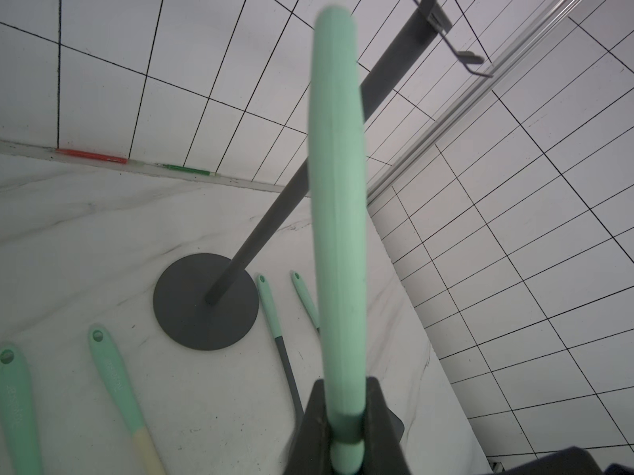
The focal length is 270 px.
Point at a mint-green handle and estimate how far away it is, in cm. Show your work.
Location: (105, 353)
Edge pixels: (93, 325), (137, 430)
Size in pixels = √((137 - 93)² + (430 - 325)²) = 114 px
True size ≈ 11.2 cm
Distance = focal length × true size / size in pixels = 270 × 11.2 / 114 = 26.5 cm
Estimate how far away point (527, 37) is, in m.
0.54
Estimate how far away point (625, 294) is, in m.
0.46
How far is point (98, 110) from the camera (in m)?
0.37
